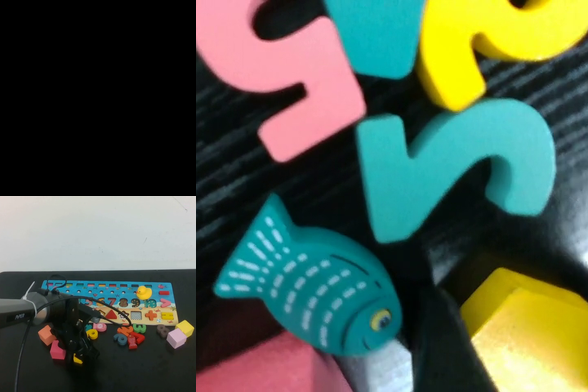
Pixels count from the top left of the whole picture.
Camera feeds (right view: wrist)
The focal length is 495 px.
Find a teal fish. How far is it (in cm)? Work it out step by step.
Pixel: (316, 289)
Edge pixels: (240, 241), (397, 333)
Size in the image = sqrt((397 - 240)^2 + (333 - 241)^2) = 182 px
Physical size: about 3.9 cm
Depth = focal length * physical size / size in the image = 495 * 3.9 / 182 = 10.6 cm
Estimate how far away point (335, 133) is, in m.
0.107
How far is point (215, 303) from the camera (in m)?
0.116
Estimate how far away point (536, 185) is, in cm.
10.3
